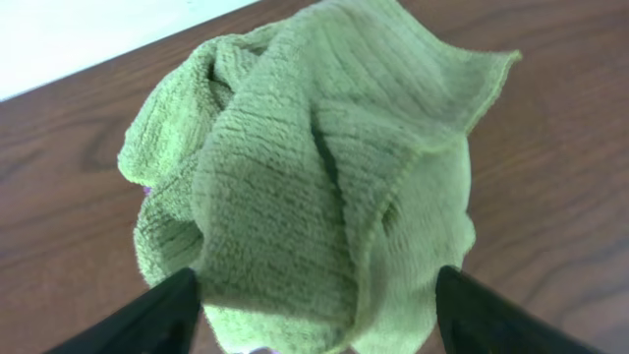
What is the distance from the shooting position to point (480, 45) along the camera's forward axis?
0.263 meters

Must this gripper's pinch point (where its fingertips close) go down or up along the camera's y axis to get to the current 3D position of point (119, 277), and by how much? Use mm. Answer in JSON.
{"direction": "down", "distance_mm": 42}

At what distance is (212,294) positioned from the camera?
9.5cm

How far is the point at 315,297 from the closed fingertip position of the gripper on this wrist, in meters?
0.004

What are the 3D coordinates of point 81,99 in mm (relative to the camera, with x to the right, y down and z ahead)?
(-207, -68, 284)

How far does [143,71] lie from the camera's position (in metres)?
0.286

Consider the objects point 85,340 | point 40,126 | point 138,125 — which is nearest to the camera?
point 85,340

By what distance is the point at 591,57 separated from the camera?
25.1cm

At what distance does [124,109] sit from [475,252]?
30.5 centimetres

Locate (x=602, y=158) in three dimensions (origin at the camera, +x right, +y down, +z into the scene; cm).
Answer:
(21.2, -1.2, 23.0)

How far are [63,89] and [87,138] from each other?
60mm

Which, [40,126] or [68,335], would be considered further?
[40,126]

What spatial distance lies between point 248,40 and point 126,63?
0.668 ft

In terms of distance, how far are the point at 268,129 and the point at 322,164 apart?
21 mm

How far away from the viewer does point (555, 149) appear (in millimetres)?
235

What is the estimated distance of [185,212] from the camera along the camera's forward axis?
13.0cm

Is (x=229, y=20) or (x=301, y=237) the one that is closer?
(x=301, y=237)

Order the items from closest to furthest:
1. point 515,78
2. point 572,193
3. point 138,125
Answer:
point 138,125
point 572,193
point 515,78

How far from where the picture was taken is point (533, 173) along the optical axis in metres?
0.232

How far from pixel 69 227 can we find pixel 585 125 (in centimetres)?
40.8

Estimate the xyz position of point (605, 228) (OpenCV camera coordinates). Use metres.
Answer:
(0.203, 0.037, 0.217)

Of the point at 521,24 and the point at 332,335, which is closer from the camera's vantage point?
the point at 332,335

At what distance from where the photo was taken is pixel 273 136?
0.103m

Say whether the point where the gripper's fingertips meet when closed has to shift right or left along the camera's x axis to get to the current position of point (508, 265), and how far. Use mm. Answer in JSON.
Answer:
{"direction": "right", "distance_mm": 135}

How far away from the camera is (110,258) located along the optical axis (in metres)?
0.243

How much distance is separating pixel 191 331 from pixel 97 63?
0.983 feet

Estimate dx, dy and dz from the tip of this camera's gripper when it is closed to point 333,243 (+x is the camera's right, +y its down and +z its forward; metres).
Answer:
(0.007, -0.014, 0.005)
